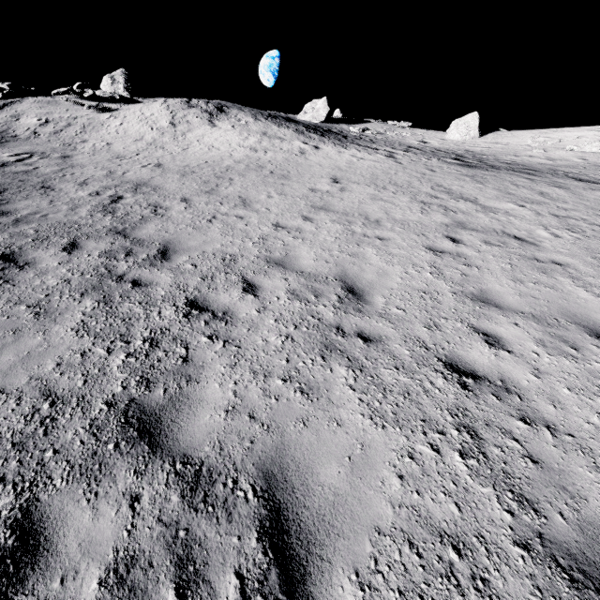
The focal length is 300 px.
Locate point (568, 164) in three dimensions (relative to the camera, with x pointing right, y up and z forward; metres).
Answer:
(16.49, 8.32, 18.42)

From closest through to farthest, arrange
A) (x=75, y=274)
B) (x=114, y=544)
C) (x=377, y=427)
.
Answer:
(x=114, y=544) < (x=377, y=427) < (x=75, y=274)

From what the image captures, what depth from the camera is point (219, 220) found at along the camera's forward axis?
8469mm

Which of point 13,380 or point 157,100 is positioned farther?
point 157,100

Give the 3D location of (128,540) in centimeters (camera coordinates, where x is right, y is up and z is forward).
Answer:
(-133, -187, 233)

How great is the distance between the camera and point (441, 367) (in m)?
4.20

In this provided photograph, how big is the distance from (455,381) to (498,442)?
86cm

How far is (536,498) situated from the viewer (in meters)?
2.82

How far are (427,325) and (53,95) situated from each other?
31049 millimetres

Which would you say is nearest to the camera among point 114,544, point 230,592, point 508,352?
point 230,592

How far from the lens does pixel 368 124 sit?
34.4 metres

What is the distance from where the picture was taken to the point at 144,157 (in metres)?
14.9

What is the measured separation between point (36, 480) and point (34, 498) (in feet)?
0.53

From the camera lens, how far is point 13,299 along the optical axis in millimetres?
4723

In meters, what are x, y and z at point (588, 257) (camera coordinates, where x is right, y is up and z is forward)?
(7.14, 1.06, 7.43)

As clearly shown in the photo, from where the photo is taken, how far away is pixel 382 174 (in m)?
14.3

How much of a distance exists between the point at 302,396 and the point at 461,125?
3546cm

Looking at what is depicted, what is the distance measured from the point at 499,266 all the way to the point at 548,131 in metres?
29.9

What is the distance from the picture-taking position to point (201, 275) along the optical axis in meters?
5.85

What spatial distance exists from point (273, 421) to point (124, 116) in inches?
992

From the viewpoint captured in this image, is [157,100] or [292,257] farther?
[157,100]

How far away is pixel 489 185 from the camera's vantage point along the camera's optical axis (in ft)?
43.2
